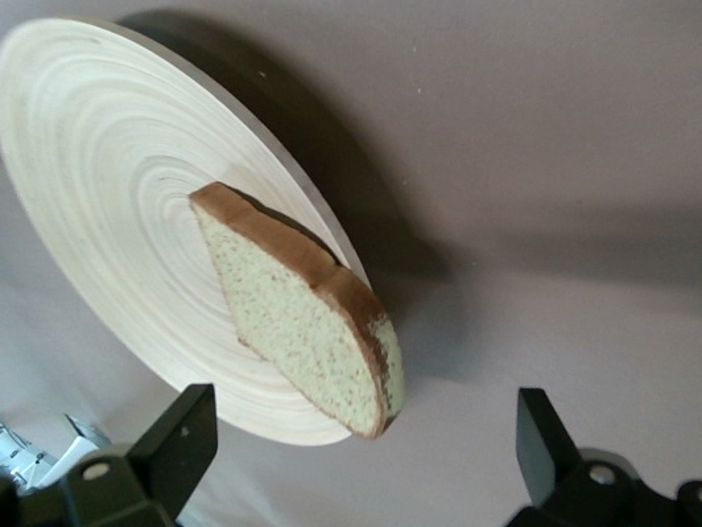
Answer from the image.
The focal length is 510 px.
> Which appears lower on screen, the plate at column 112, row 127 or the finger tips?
the finger tips
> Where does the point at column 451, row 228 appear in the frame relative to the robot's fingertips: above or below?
above
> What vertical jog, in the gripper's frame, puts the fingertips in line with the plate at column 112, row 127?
0.093 meters up
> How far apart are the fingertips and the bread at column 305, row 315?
0.082 meters
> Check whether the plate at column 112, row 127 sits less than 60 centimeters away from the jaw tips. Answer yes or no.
yes
